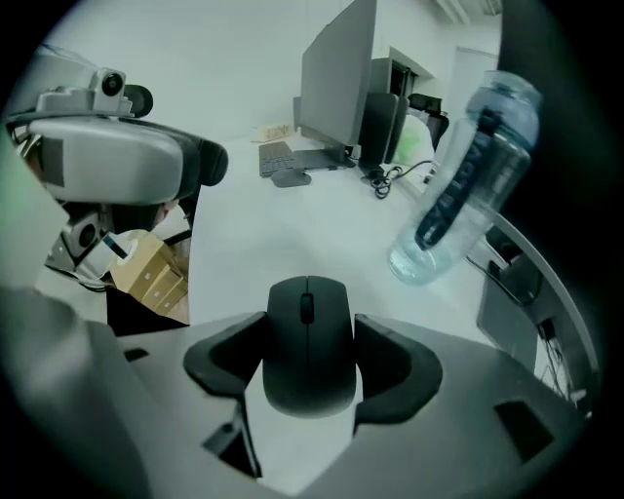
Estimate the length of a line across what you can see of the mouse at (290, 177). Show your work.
Physical size ≈ 10.2 cm
Edges: (271, 180), (309, 176)
Size in the image = √((309 - 271)² + (180 - 176)²) = 38 px
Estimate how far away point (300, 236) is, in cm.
25.2
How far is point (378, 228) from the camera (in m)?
0.27
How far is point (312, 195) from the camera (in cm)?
34.0
